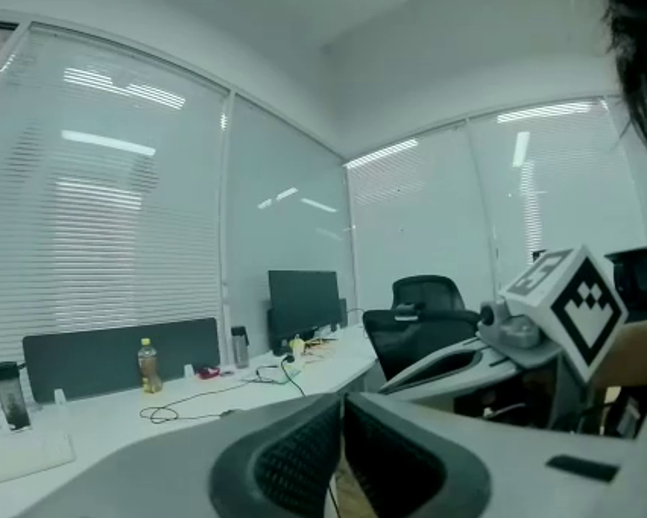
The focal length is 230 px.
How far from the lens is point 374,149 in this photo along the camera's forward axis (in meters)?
2.068

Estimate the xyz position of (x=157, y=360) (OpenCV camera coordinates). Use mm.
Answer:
(-657, 384, 741)

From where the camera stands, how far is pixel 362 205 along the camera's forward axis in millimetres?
2129

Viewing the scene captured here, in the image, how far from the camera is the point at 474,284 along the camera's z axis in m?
1.482

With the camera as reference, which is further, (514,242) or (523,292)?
(514,242)

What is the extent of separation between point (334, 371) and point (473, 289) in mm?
1241

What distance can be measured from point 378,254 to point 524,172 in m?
1.353

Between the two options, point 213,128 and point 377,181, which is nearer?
point 213,128

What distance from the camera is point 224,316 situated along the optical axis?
109.4 cm

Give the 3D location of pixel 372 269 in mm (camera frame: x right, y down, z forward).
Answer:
(443, 93, 2017)

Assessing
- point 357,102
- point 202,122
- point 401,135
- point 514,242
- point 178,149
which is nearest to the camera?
point 178,149

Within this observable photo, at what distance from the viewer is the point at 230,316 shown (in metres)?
1.115

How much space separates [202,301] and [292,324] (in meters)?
0.490

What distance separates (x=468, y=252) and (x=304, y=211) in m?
1.273

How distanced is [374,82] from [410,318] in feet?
8.226

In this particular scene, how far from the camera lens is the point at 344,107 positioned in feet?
7.577

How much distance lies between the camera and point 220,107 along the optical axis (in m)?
1.243

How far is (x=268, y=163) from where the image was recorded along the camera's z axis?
1486mm

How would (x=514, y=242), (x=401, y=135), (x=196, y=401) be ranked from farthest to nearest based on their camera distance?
(x=401, y=135) > (x=514, y=242) > (x=196, y=401)

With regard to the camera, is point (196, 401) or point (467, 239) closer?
point (196, 401)

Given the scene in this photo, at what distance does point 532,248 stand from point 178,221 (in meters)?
2.159

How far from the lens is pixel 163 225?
93.9cm

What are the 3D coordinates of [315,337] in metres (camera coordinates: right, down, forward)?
(-0.058, 0.515, 1.435)
